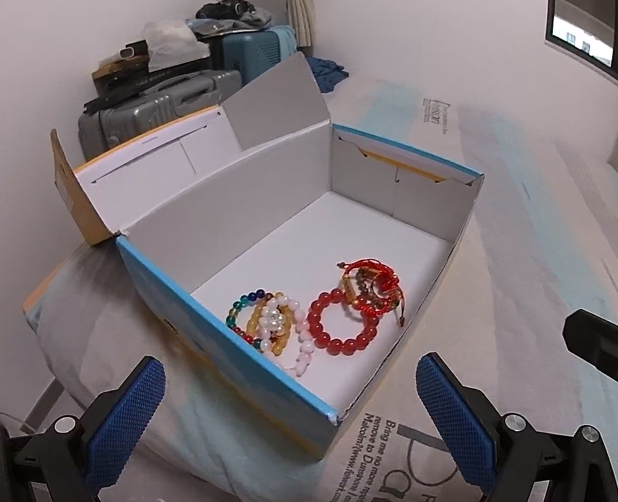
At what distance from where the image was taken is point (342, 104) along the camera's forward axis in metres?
0.96

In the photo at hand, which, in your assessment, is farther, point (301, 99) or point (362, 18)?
point (362, 18)

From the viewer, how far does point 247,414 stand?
0.798 ft

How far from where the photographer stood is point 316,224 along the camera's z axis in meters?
0.44

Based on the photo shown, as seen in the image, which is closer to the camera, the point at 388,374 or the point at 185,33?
the point at 388,374

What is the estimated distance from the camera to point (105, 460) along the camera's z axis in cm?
5.4

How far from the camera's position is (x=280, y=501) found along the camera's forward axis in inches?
8.37

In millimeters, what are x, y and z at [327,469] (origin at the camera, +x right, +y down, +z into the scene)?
(19, 180, 214)

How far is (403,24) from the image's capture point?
3.183 ft

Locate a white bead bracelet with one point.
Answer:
[287, 327]

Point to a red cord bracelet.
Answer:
[374,287]

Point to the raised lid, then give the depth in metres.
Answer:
[170,154], 0.488 metres

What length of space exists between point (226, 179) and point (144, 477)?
777 mm

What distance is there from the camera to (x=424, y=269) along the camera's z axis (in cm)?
37.6

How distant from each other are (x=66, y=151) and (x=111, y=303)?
603mm

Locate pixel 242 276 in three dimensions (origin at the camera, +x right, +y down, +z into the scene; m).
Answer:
(-0.079, 0.030, 0.363)

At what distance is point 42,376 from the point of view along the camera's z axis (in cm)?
63.0

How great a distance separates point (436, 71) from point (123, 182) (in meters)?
1.20

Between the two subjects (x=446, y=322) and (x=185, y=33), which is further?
(x=185, y=33)

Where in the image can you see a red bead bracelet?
(344,323)

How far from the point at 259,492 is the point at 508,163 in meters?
0.94

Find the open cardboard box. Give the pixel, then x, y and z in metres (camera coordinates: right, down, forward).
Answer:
[414, 195], at (0.147, -0.078, 0.415)
